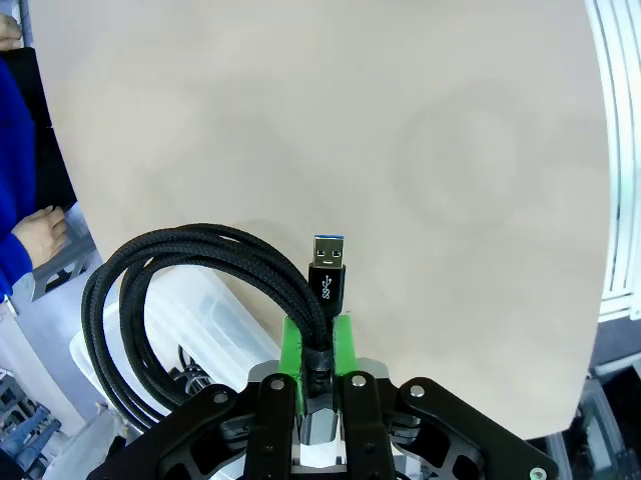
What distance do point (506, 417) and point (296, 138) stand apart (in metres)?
0.438

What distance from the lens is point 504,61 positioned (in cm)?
24.7

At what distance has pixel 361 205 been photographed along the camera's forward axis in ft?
1.080

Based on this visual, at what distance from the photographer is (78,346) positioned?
0.350 meters

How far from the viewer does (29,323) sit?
87.84 inches

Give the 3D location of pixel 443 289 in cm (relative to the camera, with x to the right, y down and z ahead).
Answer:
(12.4, 4.3, 34.8)

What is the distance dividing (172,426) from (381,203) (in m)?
0.273

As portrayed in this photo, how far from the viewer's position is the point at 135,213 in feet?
1.270

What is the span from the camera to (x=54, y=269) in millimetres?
1362

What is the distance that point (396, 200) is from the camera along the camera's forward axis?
320 millimetres

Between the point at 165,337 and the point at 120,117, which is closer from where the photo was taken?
the point at 120,117

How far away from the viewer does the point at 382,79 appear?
27.7cm

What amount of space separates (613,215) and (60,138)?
2.504ft

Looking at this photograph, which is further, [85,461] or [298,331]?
[85,461]

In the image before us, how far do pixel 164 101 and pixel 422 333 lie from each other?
36.2 centimetres

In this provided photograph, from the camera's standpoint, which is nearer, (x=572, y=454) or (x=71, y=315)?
(x=572, y=454)

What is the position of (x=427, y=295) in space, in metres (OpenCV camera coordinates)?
(0.109, 0.049, 0.354)

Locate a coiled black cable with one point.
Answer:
(200, 243)
